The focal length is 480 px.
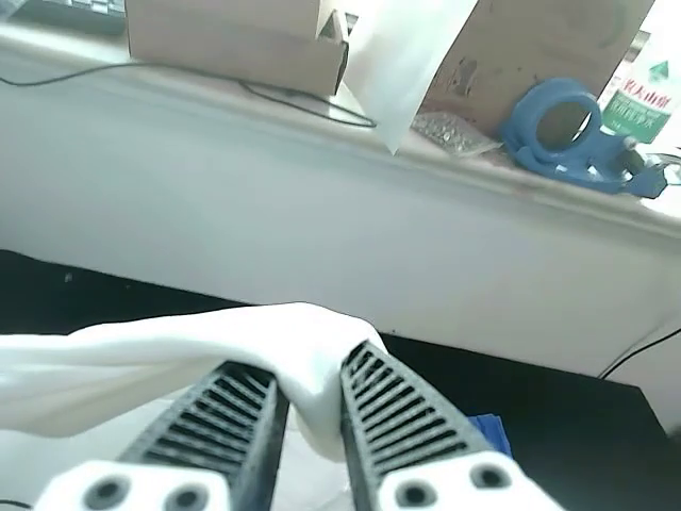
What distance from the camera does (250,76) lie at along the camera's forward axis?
1.468ft

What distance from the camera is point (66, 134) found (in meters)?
0.478

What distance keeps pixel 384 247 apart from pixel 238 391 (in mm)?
448

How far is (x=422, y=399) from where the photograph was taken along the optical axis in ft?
0.315

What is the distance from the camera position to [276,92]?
0.460 meters

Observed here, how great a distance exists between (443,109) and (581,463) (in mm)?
420

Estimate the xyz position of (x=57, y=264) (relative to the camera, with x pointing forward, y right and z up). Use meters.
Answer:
(0.577, -0.353, -0.010)

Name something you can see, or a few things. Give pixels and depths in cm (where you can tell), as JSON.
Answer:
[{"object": "blue tape dispenser", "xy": [575, 133], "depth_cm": 48.7}, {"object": "white wall", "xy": [319, 213], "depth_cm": 52.2}, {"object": "white shirt", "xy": [160, 361]}]

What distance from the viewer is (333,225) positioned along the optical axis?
1.739 feet

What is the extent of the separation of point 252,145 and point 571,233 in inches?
13.75

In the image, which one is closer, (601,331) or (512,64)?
(512,64)

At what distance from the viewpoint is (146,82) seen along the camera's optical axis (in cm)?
43.4

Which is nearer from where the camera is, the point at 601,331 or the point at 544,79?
the point at 544,79

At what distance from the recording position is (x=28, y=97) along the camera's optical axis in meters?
0.455

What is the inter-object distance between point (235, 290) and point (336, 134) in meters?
0.247

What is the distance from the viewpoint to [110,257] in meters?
0.571

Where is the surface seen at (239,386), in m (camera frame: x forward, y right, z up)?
(0.104, -0.025, -0.028)
